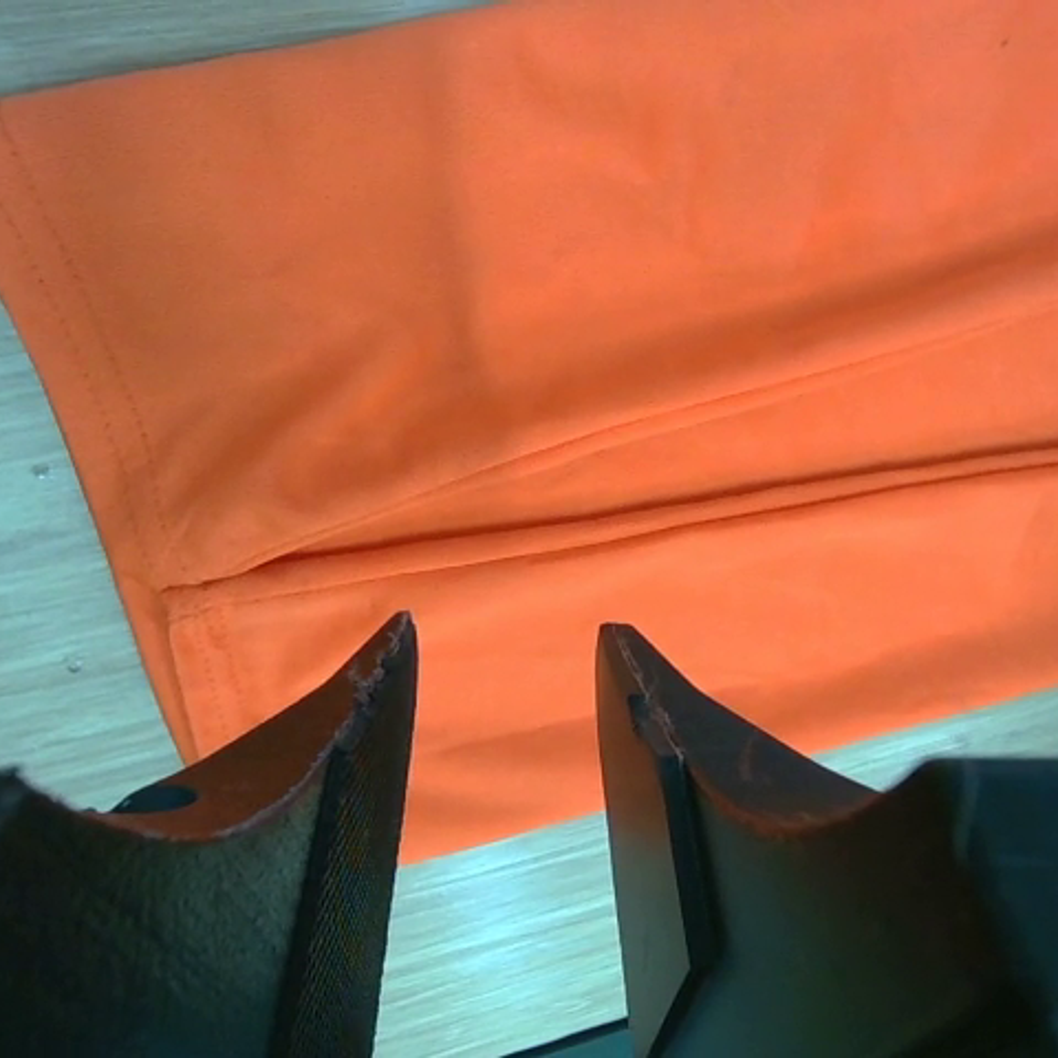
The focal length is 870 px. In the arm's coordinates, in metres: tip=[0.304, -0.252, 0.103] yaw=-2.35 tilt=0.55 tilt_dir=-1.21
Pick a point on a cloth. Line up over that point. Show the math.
Cloth: pixel (781, 336)
Going straight down, the gripper lands at: (435, 491)
Error right in the image ~ 0.094 m
Error up in the image ~ 0.037 m
Image right, in the arm's axes = (cos(yaw), sin(yaw)) = (cos(-2.35), sin(-2.35)) = (-0.703, -0.711)
Image up, in the arm's axes = (-sin(yaw), cos(yaw)) = (0.711, -0.703)
Move = error right * image right + error up * image up = 0.094 * (-0.703, -0.711) + 0.037 * (0.711, -0.703) = (-0.040, -0.093) m
Goal = tip + move = (0.304, -0.252) + (-0.040, -0.093) = (0.264, -0.345) m
Distance to move = sqrt((-0.040)**2 + (-0.093)**2) = 0.101 m
Lined up already (within 0.02 m)? 0.101 >= 0.02, so no
